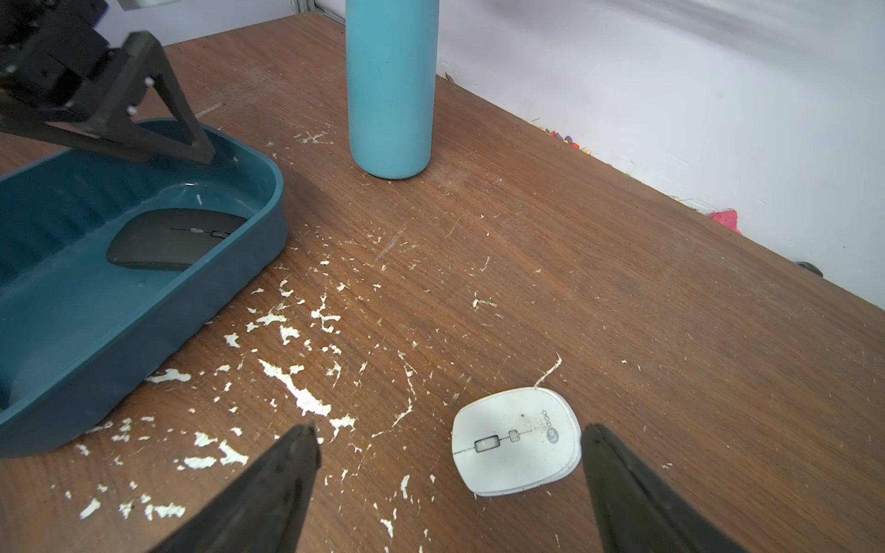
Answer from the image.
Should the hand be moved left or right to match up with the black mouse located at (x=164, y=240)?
Left
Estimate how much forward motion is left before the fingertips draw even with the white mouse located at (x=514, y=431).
About 8.6 cm
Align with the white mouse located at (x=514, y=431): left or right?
Right
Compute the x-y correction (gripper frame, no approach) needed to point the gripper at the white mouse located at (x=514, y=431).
4.9 cm right, 10.4 cm down
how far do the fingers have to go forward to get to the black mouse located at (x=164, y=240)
About 17.2 cm
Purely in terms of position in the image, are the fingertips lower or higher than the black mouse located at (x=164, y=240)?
Lower
